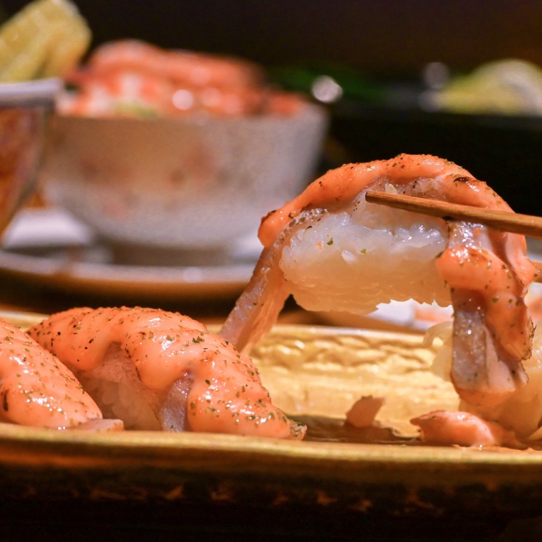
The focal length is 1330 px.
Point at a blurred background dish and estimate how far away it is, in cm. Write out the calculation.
Position in the image: (176, 149)
Edge pixels: (47, 152), (320, 149)
Span in pixels = √((320 - 47)² + (152 - 149)²) = 273 px
Actual span ≈ 11.4 cm
Distance = focal length × actual span / span in pixels = 1330 × 11.4 / 273 = 55.5 cm
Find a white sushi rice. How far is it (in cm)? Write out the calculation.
Position in the image: (365, 259)
Edge pixels: (280, 265), (445, 248)
Span in pixels = √((445 - 280)² + (265 - 248)²) = 166 px
Actual span ≈ 4.1 cm
Distance = focal length × actual span / span in pixels = 1330 × 4.1 / 166 = 32.8 cm
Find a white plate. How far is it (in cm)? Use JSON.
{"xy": [99, 267], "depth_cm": 53.9}
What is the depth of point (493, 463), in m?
0.28
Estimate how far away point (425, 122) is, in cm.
62.1
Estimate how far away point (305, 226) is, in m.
0.34
